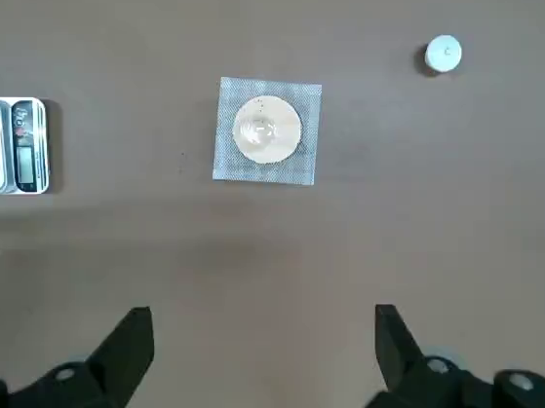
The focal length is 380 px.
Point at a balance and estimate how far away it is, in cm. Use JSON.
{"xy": [10, 125], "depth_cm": 56.8}
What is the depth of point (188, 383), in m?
0.622
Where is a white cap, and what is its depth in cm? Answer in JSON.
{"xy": [444, 53], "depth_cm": 54.5}
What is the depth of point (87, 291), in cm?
61.1
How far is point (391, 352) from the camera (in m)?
0.117
